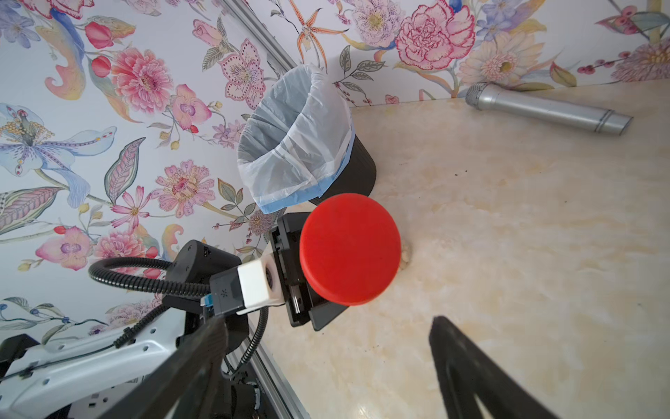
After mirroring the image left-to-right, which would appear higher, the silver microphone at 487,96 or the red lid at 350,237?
The silver microphone
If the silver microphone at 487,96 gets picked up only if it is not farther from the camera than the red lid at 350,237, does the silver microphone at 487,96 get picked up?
No
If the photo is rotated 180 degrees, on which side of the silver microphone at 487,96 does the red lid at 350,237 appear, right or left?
Right
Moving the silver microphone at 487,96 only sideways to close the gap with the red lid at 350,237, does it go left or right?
Left
